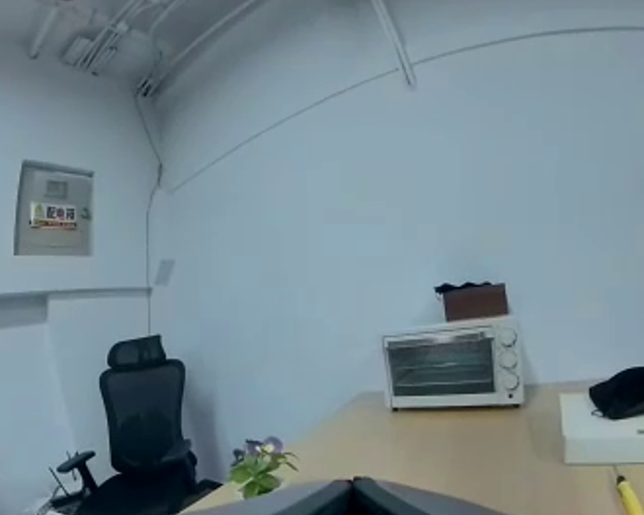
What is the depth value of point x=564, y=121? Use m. approximately 0.892 m
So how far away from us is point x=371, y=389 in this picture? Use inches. approximately 44.5 in
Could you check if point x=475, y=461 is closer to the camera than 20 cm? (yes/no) no
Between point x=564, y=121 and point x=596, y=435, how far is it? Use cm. approximately 108.8 cm
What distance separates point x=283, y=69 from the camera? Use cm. approximately 159.8 cm
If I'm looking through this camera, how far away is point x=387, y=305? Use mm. approximately 1147 mm
